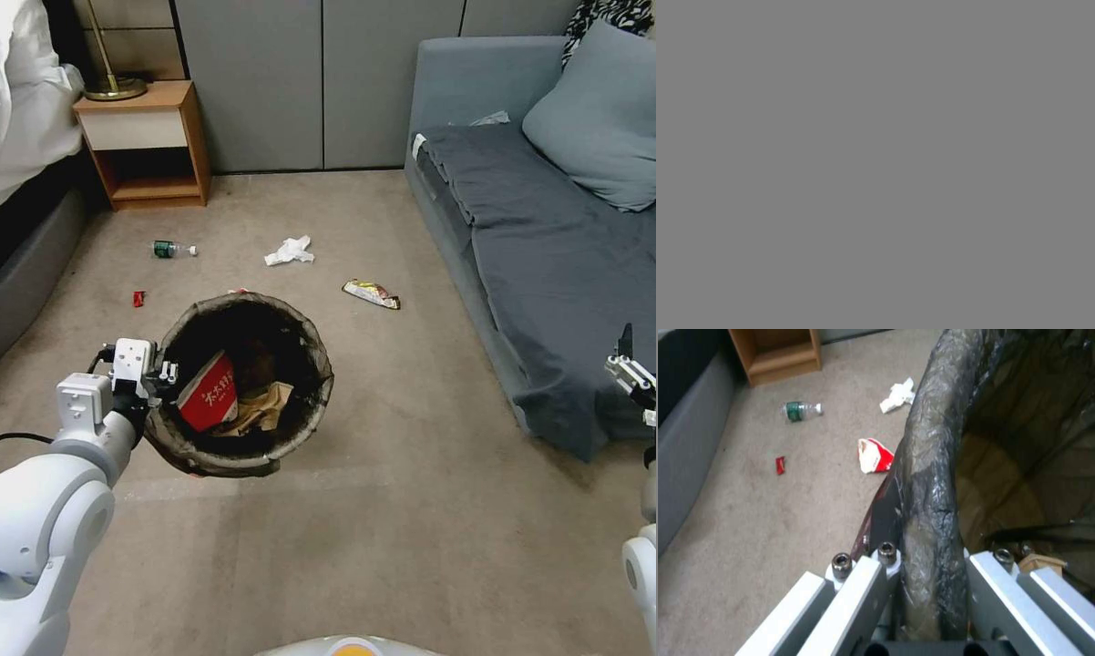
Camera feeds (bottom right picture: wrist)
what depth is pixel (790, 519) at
27 in.
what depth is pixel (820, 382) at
44 in.
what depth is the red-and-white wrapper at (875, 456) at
29 in.
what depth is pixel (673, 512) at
27 in.
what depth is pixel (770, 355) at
48 in.
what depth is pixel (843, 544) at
24 in.
